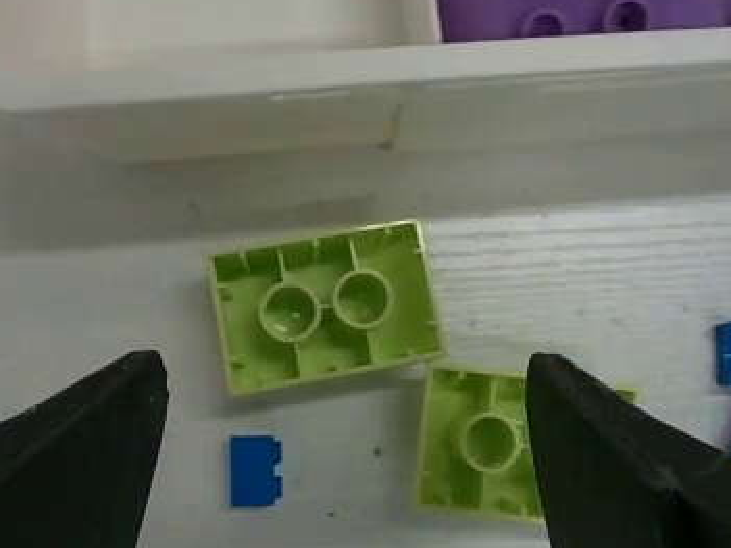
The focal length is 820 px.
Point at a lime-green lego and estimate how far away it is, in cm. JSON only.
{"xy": [473, 467], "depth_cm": 17.5}
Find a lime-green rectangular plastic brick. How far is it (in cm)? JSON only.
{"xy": [325, 307], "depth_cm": 17.7}
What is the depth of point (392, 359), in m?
0.18
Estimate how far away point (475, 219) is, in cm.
20.3
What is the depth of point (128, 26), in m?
0.20
